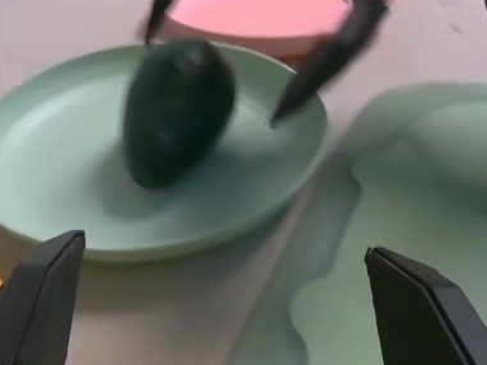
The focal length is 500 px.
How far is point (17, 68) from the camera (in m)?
0.382
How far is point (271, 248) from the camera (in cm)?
23.1
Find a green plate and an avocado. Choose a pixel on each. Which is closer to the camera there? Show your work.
Green plate: at (6, 163), depth ≈ 27.6 cm
Avocado: at (178, 115), depth ≈ 23.7 cm
Compare the depths: 23.7 < 27.6
Closer to the camera: avocado
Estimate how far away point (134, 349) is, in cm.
20.3
